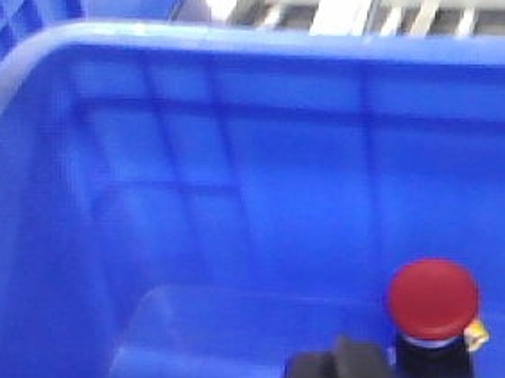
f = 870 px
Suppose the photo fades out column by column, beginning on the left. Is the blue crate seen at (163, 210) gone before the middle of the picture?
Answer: Yes
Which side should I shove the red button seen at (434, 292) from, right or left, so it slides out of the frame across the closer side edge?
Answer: Left
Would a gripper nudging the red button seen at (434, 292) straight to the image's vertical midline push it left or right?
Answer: Left
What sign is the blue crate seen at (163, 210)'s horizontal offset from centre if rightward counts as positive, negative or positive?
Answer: Negative
